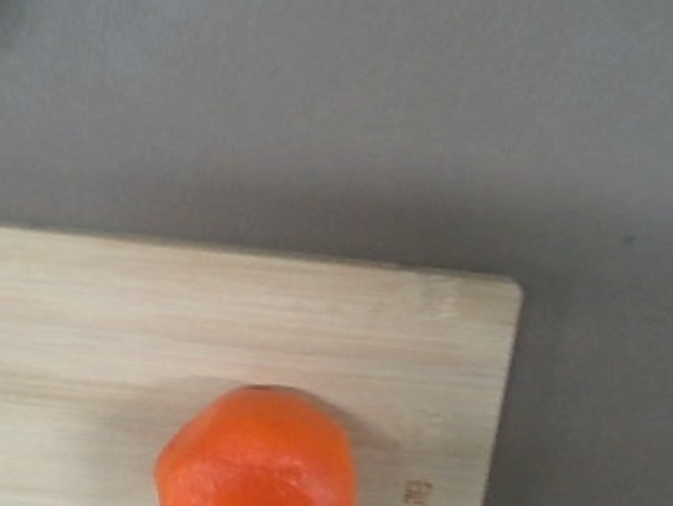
Camera distance of pixel column 84, row 89? [cm] A rough figure will do. Answer in a sentence.
The image puts pixel column 84, row 89 at a depth of 34 cm.

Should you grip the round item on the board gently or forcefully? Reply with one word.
Gently

Depth reading at the orange at column 252, row 490? [cm] A rough figure will do. Answer in a sentence.
The estimated depth of the orange at column 252, row 490 from the camera is 30 cm.

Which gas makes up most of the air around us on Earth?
Nitrogen

What's the depth to pixel column 485, row 385? [cm] A rough figure will do. Answer in a sentence.
The camera is separated from pixel column 485, row 385 by 35 cm.

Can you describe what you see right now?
I see a shiny orange, rounded object on a light wooden board, which rests on a plain grey surface.

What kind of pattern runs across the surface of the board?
Pale wood grain

